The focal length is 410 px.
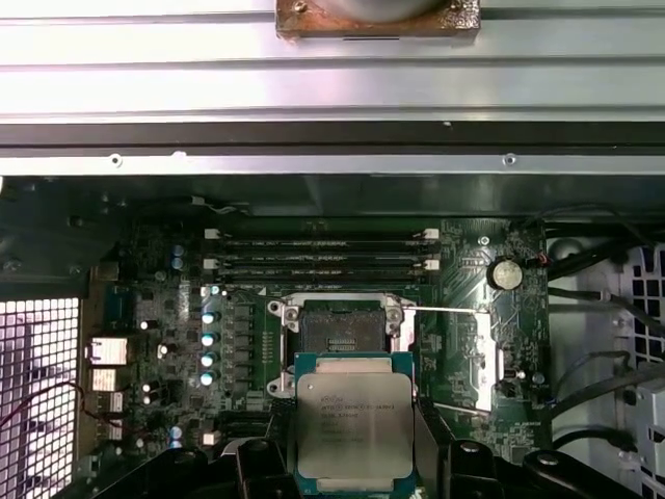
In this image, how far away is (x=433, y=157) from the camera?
0.464ft

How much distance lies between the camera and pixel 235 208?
275 millimetres

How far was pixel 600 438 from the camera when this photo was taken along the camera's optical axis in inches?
11.34

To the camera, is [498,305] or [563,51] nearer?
[498,305]

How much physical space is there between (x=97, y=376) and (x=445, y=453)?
0.23 metres

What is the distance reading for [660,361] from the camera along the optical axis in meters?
0.27

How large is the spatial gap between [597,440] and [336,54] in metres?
0.34

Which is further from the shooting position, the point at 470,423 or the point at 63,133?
the point at 470,423

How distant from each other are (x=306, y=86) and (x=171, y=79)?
0.348 ft

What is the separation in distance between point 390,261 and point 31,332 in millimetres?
214

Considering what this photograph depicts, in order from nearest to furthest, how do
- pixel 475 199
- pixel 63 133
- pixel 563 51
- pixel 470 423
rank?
pixel 63 133, pixel 475 199, pixel 470 423, pixel 563 51

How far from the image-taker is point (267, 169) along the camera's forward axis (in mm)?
142

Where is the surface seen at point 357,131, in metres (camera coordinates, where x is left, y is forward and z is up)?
(-0.009, 0.142, 0.042)

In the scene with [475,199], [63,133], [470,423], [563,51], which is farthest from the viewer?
[563,51]

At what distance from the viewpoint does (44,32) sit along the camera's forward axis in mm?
327

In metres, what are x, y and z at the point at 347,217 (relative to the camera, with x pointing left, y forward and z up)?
(-0.012, 0.290, 0.025)

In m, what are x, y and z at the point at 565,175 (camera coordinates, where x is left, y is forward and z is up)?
(-0.082, 0.142, 0.027)

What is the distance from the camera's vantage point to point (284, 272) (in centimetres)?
28.9

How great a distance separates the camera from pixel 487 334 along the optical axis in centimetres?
23.9

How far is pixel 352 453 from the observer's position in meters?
0.15

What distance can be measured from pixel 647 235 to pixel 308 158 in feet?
0.83

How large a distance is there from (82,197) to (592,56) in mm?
367

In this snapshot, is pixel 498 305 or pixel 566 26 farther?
pixel 566 26
